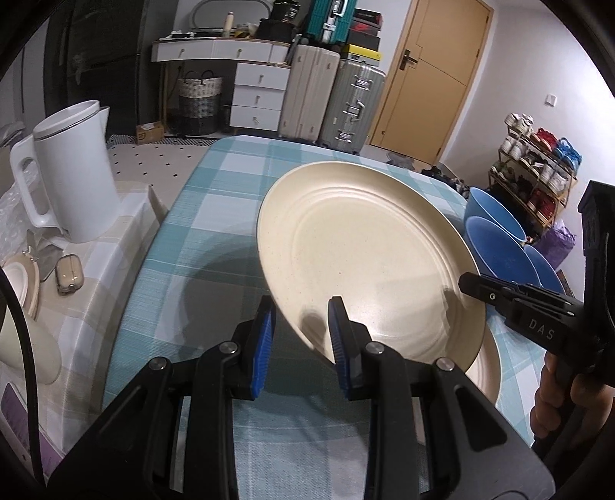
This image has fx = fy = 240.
Where along the depth axis is the surface at (353, 79), counting from the camera in meters? Just the number. 1.54
How much distance separates the camera from the surface at (430, 107) in meters? Just the number. 2.22
How long would a straight line from the surface at (161, 191) to the surface at (421, 60) be in meters? Just the number. 2.84
